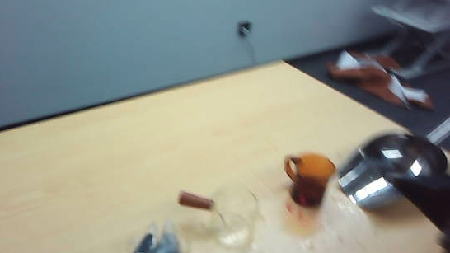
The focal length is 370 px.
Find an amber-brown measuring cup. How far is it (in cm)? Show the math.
Location: (313, 169)
Opposite edges: (309, 153), (309, 206)
Span in pixels = 206 − 153 = 53 px
Physical span ≈ 7.7 cm
Distance = focal length × physical span / span in pixels = 370 × 7.7 / 53 = 53.8 cm
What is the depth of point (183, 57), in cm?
227.4
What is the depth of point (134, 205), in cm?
54.9
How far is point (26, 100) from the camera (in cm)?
187.4
